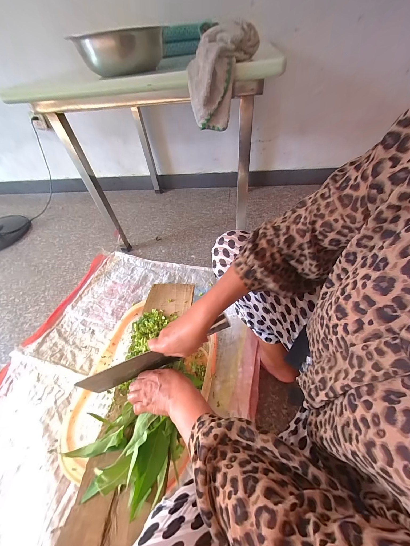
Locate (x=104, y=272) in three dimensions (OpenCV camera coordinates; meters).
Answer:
(-0.516, -0.005, 1.051)

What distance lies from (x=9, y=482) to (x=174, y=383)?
64.5cm

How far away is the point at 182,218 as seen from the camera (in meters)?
1.31

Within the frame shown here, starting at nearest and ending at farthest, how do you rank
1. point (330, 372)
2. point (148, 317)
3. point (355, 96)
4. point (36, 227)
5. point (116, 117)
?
point (330, 372)
point (148, 317)
point (116, 117)
point (355, 96)
point (36, 227)

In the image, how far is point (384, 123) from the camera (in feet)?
4.17

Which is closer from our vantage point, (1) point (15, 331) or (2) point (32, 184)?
(1) point (15, 331)

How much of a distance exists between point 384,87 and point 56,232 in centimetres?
211.5

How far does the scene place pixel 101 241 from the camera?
122.9 centimetres

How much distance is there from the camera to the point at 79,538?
0.33m

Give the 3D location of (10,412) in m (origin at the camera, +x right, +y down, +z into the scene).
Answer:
(-0.649, 0.465, 0.688)

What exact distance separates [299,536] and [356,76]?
5.807ft

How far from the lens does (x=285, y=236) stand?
0.34 m

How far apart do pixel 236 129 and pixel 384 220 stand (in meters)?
1.24

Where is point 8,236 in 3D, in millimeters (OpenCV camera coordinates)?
(-1321, -242, 1380)

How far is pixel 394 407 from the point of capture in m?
0.15

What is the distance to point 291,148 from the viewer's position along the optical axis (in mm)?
1392

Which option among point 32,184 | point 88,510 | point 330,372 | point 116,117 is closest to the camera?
point 330,372

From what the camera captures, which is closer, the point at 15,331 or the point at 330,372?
the point at 330,372

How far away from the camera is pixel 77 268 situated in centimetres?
110.0

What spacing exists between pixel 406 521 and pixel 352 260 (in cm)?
22.9

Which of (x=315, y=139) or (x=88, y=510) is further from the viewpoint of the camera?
(x=315, y=139)

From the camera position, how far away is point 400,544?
127 mm

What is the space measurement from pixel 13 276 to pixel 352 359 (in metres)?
1.49
